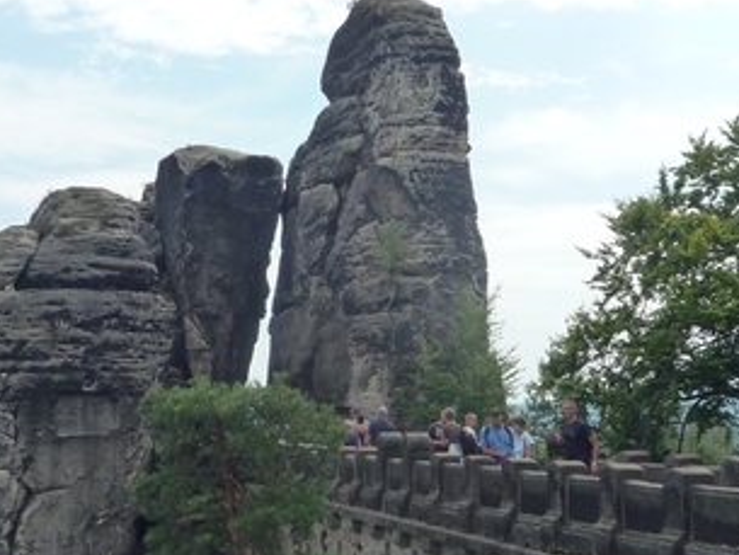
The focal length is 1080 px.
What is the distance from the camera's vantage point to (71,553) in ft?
85.5

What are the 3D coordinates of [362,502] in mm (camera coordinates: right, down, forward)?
(-129, 3924, 18794)

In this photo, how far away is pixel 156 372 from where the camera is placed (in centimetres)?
2873

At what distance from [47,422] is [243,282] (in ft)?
39.9

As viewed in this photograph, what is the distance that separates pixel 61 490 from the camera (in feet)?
86.4

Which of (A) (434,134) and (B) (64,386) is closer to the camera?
(B) (64,386)

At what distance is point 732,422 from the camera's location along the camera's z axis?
2212 cm

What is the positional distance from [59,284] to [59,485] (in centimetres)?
530

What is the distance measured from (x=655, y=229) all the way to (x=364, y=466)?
28.6ft

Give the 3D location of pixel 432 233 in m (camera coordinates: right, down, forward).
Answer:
(2.08, -1.45, 35.77)

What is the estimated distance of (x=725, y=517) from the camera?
8802 mm

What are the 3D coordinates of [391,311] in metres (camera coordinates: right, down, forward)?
(0.70, 1.09, 34.58)

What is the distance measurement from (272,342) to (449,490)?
84.0 ft

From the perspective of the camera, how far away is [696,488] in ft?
30.1

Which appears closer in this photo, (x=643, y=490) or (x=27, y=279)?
(x=643, y=490)

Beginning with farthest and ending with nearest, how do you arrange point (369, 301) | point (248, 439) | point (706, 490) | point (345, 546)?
point (369, 301)
point (345, 546)
point (248, 439)
point (706, 490)

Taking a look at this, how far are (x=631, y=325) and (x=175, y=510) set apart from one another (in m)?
11.6

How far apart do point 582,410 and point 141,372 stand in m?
11.9

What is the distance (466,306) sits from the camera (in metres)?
33.5

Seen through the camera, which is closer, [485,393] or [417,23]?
[485,393]

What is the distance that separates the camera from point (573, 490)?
1143 centimetres

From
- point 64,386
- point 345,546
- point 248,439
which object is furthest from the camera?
point 64,386

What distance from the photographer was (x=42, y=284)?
92.8 feet
